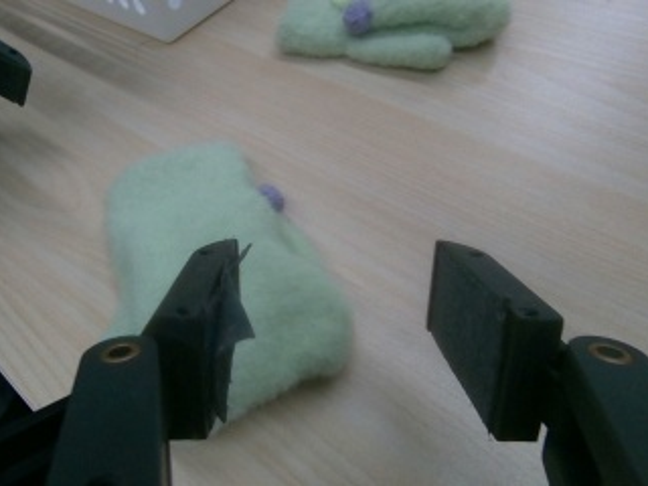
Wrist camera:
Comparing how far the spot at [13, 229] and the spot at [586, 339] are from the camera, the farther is the spot at [13, 229].
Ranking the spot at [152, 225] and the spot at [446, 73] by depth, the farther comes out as the spot at [446, 73].
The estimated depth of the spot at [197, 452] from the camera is 130 mm.
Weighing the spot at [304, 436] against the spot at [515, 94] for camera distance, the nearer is the spot at [304, 436].
